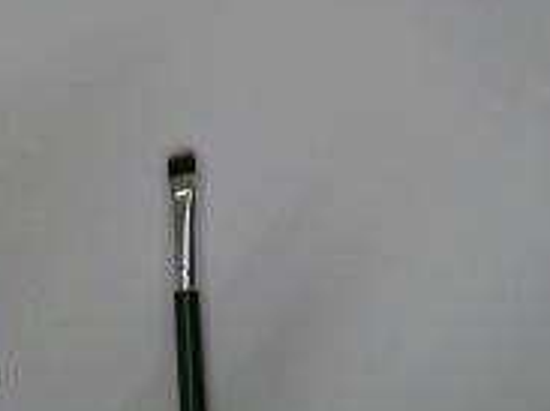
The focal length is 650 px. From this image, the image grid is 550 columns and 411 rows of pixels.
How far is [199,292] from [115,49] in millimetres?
104

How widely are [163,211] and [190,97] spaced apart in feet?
0.153

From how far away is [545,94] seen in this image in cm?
23.3

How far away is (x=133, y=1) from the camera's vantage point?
0.254 meters

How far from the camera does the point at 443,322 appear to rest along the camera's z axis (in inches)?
7.55

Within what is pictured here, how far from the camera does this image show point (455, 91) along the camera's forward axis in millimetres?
234

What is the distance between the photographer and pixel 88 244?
20.3 cm

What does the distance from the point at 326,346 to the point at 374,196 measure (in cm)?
5.3

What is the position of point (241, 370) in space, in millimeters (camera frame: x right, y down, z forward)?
(-10, 47, 184)

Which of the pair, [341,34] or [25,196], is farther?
[341,34]

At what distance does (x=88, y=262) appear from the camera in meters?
0.200

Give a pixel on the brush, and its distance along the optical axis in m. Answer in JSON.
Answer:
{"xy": [190, 367], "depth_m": 0.181}

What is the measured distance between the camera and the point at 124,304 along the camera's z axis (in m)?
0.193

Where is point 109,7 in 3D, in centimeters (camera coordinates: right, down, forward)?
(-6.5, -7.7, 25.3)

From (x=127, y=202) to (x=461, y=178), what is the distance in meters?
0.108

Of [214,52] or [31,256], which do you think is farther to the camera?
[214,52]

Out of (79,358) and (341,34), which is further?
(341,34)

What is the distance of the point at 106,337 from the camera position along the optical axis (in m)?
0.188
